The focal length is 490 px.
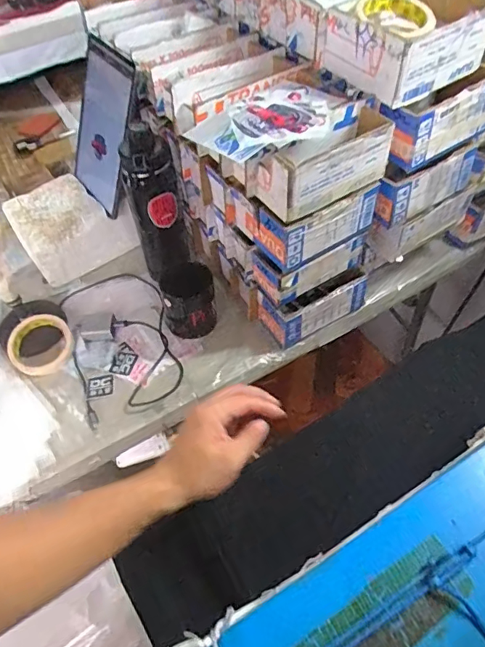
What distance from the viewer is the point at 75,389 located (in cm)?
76.6

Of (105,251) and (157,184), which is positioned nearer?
(157,184)

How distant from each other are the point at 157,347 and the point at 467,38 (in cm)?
58.1

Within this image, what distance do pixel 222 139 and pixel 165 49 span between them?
298 mm

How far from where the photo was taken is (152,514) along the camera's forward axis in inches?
17.28

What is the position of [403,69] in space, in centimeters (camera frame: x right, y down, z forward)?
(17.9, -28.2, 54.3)

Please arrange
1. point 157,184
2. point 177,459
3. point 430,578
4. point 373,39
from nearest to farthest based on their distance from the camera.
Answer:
point 430,578, point 177,459, point 373,39, point 157,184

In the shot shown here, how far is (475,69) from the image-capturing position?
0.617 m

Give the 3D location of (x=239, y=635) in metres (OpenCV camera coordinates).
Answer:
(-0.002, 0.202, 0.325)

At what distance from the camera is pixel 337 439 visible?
0.541 m

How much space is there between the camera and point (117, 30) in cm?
79.8

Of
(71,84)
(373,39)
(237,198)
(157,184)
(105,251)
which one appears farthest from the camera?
(71,84)

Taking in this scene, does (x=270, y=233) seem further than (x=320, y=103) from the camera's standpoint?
Yes

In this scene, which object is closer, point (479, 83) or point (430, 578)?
point (430, 578)

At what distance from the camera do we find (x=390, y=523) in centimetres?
35.5

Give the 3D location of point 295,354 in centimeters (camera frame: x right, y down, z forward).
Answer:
(8.4, 4.9, 78.6)

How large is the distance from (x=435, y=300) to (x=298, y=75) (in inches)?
27.51

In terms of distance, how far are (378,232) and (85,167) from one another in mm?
545

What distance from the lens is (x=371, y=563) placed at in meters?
0.343

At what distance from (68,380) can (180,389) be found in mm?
190

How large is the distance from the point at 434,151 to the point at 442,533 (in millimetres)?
477

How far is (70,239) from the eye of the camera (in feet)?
2.837

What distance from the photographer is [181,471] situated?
17.33 inches
